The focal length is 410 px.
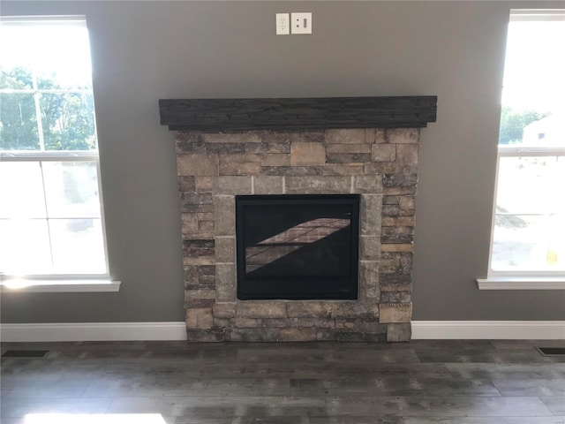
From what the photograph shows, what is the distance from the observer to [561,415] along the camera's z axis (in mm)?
2025

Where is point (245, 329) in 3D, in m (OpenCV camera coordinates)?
(-0.25, 0.79, 2.71)

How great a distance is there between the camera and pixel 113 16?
2.45 metres

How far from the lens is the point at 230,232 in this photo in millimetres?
2627

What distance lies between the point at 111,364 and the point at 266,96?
6.28ft

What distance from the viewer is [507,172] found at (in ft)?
8.71

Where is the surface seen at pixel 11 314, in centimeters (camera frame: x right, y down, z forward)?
(-187, 70, 280)

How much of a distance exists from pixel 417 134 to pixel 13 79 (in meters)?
2.60

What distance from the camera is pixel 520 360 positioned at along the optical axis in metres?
2.51

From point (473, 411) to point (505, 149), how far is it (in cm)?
159

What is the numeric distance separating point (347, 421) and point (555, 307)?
1.77 meters

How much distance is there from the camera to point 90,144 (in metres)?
2.67

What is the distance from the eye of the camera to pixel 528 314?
9.07 feet

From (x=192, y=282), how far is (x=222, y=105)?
1.16m

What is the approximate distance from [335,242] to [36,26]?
2328 mm

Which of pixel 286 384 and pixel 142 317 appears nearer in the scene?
pixel 286 384

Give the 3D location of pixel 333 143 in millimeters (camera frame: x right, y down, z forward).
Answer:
(314, -424, 2510)

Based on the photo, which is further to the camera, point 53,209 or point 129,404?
point 53,209

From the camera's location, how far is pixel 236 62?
98.1 inches

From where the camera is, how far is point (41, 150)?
2668mm

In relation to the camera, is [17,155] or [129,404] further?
[17,155]
